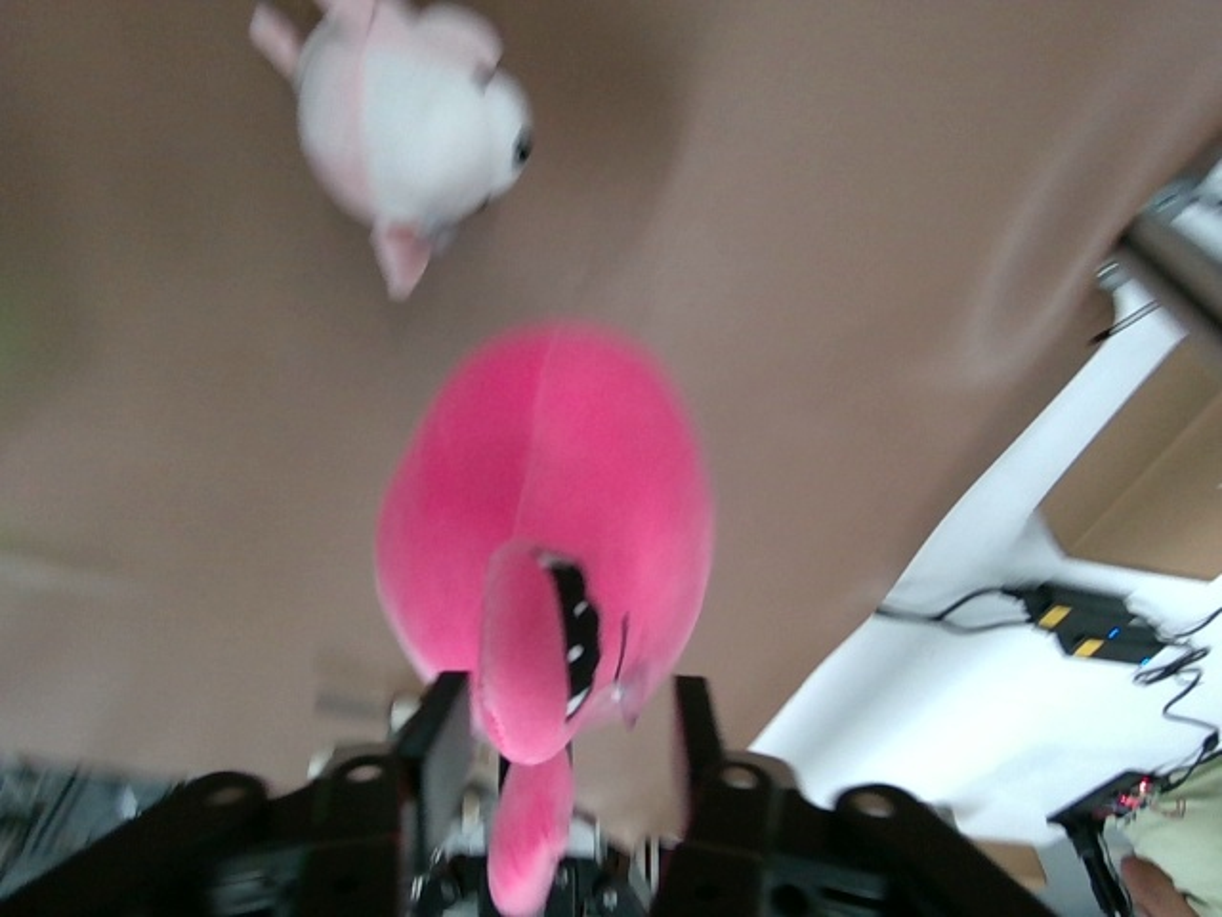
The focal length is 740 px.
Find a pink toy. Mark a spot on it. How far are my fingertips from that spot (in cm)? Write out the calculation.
Where the fingertips would meet: at (570, 746), depth: about 16.4 cm
Pink toy: at (545, 530), depth: about 21.6 cm
Ahead = object depth - fingertip depth = 21.6 - 16.4 = 5.2 cm
Right of the fingertips: about -1.0 cm
Down from the fingertips: about -4.4 cm
Straight-line distance = sqrt(ahead^2 + right^2 + down^2) = sqrt(5.2^2 + (-1.0)^2 + (-4.4)^2) = 6.9 cm
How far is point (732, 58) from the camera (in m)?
0.456
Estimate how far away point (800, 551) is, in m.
0.782
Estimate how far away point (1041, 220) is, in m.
0.525
